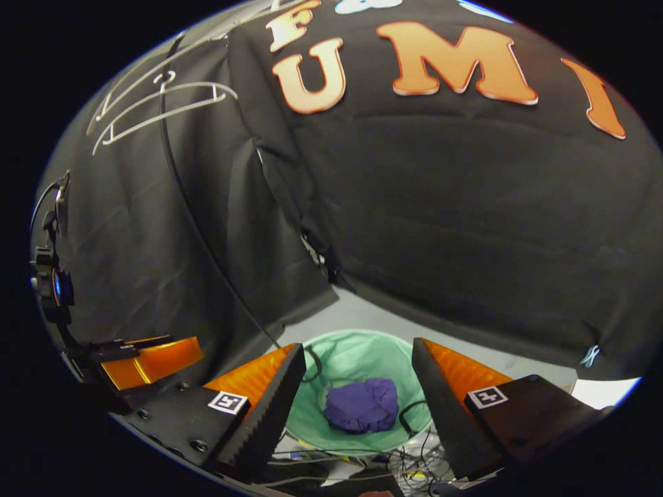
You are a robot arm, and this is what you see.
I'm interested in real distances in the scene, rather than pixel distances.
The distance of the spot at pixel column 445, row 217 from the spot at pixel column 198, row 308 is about 46 inches.
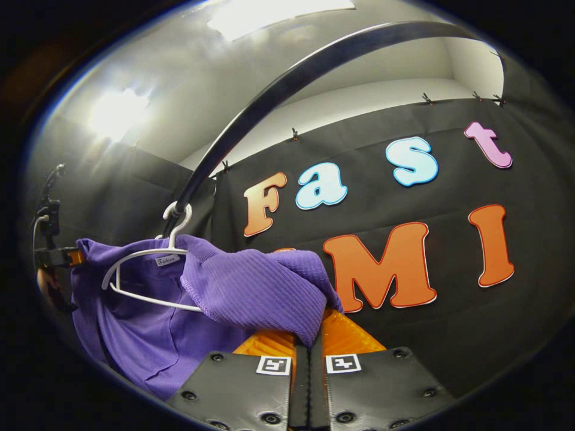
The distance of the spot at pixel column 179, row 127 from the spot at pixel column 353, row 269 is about 117 inches.
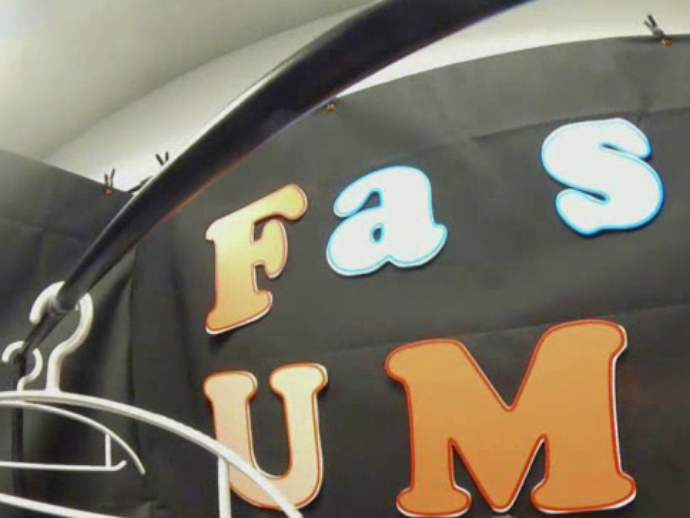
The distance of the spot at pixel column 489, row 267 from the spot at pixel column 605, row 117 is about 17 inches.
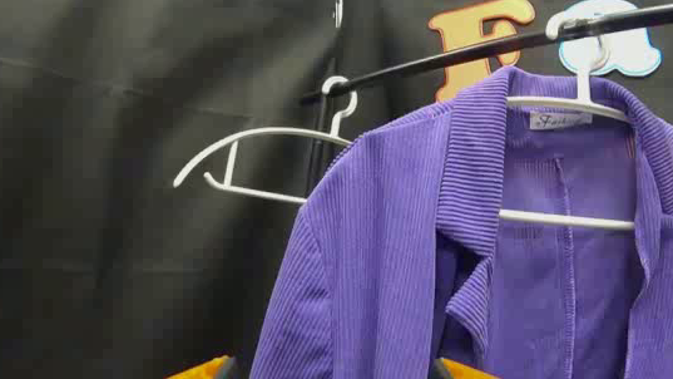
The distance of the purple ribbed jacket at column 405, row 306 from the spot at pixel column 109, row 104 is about 28 inches.
